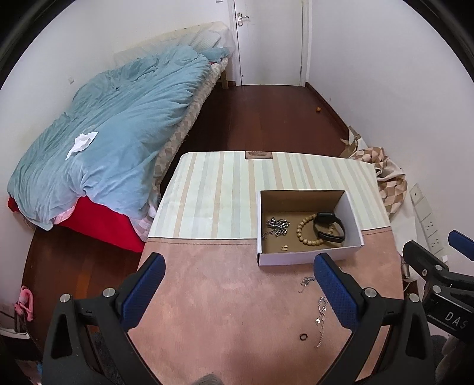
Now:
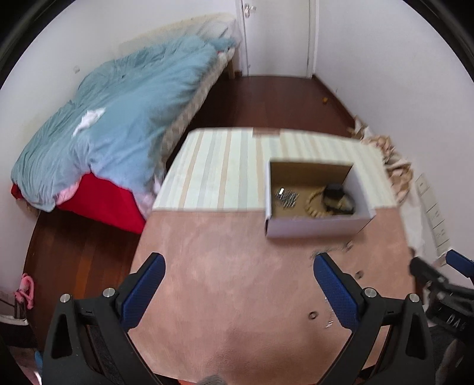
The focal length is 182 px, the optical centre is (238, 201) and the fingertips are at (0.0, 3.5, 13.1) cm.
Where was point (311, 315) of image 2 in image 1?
[302, 337]
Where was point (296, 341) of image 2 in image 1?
[290, 360]
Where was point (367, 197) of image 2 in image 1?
[358, 223]
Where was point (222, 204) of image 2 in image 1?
[216, 233]
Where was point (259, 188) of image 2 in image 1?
[252, 215]
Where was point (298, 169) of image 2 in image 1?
[290, 196]
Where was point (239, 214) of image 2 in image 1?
[233, 243]
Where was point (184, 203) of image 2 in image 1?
[179, 231]
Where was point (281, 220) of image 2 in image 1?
[272, 253]
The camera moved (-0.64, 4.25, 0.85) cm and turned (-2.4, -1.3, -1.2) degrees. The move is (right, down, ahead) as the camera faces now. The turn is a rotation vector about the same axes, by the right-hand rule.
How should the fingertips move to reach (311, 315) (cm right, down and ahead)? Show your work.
In image 1: (302, 337)
Lens distortion: too large to triangulate
Estimated depth ≈ 22.7 cm
Right of the camera ≈ 11.4 cm
Down from the camera ≈ 17.9 cm
From the fingertips = (right, down, depth) - fingertips = (11.4, 17.9, 22.7) - (0.0, 3.5, 13.1) = (11.4, 14.4, 9.6) cm
If I closed now, would that point be between the fingertips? no
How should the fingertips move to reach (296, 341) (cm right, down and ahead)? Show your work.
In image 1: (290, 360)
Lens distortion: too large to triangulate
Estimated depth ≈ 20.5 cm
Right of the camera ≈ 8.9 cm
Down from the camera ≈ 21.3 cm
From the fingertips = (right, down, depth) - fingertips = (8.9, 21.3, 20.5) - (0.0, 3.5, 13.1) = (8.9, 17.8, 7.4) cm
If I closed now, would that point be between the fingertips? no
